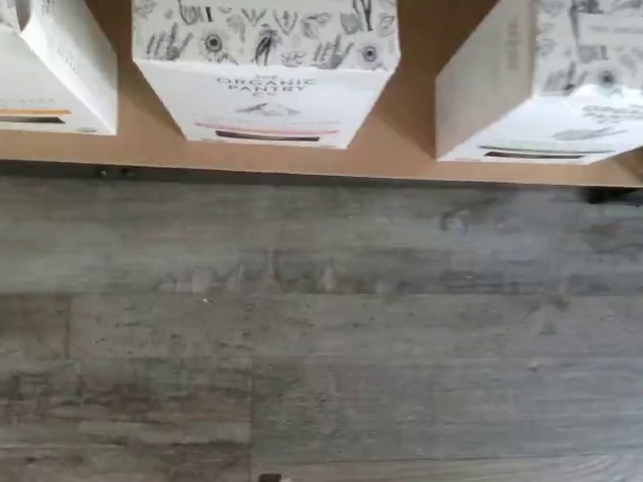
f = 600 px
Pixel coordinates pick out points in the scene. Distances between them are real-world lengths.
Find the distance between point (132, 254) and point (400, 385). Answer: 10.0 inches
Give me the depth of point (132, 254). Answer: 20.1 inches
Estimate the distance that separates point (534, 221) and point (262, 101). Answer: 12.5 inches
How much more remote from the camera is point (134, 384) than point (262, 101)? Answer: 7.0 inches
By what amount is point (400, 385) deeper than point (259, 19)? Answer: 9.9 inches
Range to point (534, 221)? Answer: 21.6 inches
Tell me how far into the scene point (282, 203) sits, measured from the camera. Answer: 20.7 inches
